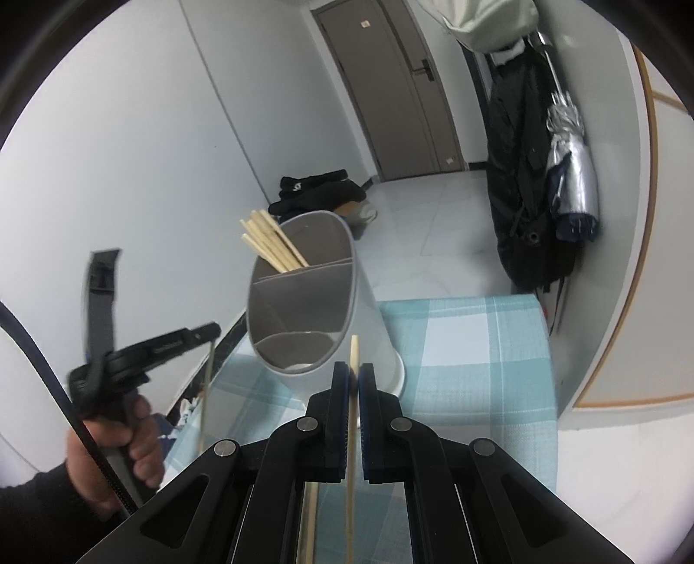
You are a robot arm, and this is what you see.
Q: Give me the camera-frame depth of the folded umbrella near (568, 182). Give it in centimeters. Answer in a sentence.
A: It's roughly 24.8 centimetres from the lens.
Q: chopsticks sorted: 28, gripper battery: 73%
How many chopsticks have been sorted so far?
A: 28 chopsticks
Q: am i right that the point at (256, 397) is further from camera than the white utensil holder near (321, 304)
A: Yes.
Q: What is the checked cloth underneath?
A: the utensil holder
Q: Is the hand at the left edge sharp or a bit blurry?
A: a bit blurry
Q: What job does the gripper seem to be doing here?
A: putting chopsticks into a holder
